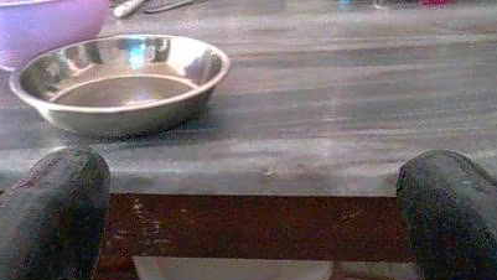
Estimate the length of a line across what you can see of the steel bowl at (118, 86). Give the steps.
Actual size ≈ 12.6 cm
Opposite edges: (10, 86), (215, 86)
Size in the image = 215 - 10 = 205 px
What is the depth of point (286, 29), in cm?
51.2
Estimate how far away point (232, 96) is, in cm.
36.1
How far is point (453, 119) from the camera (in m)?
0.321
